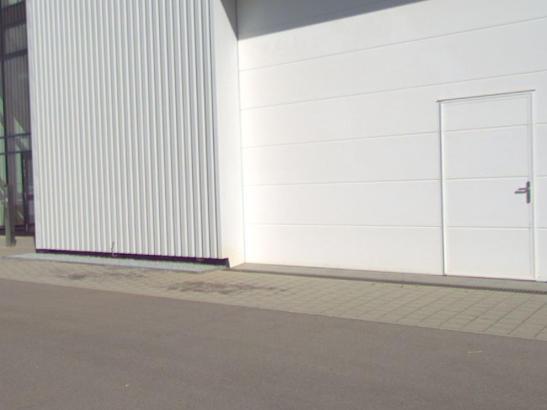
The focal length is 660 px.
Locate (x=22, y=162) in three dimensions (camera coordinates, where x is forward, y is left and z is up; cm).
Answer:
(1857, 744, 122)

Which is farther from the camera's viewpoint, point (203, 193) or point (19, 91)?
point (19, 91)

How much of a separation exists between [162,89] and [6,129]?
13.3m

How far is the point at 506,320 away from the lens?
6707mm

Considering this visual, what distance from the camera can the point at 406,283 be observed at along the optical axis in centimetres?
911

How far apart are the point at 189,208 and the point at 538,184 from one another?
4.87 meters

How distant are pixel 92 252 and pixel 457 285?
6339mm

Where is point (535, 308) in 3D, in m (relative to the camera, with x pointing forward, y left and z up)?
(7.23, -2.54, -1.01)

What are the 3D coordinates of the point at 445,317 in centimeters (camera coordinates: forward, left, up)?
(694, -164, -108)

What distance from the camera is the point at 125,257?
11.5m

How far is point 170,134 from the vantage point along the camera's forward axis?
10758 mm

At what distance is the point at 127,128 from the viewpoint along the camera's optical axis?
11.2m

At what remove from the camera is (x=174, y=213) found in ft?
35.3

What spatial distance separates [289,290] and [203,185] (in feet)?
8.73

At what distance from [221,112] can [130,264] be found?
9.89 feet

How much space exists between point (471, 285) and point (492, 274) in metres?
0.27

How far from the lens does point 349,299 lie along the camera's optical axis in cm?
783

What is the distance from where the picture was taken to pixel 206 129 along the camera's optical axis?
1036 centimetres

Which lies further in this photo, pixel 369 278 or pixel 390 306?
pixel 369 278

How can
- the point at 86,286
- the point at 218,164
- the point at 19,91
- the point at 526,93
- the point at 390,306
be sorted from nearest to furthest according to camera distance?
the point at 390,306, the point at 526,93, the point at 86,286, the point at 218,164, the point at 19,91

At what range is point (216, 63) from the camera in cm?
1021

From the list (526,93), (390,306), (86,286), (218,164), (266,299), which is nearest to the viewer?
(390,306)

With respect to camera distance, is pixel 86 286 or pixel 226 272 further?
pixel 226 272
